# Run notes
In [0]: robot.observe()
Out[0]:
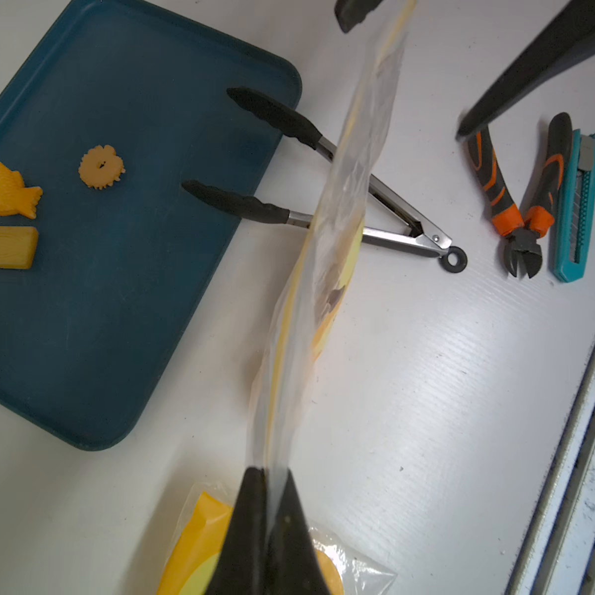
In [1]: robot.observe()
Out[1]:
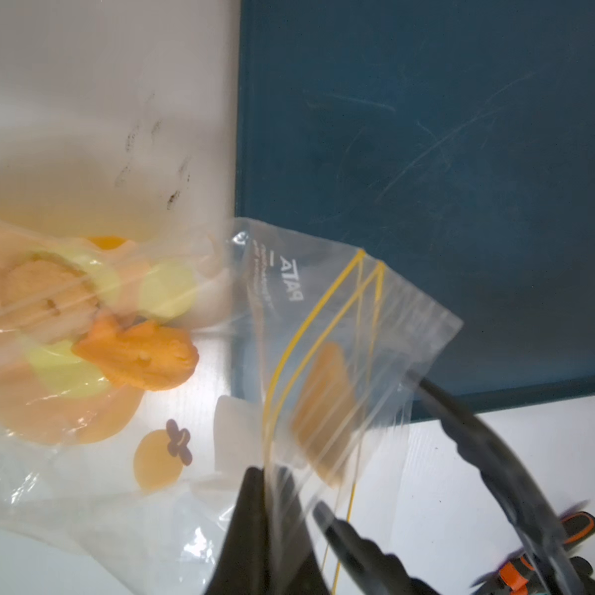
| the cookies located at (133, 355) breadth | 1.2 inches |
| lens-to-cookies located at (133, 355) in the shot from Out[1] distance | 6.4 inches |
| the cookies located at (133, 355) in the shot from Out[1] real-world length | 2.3 inches |
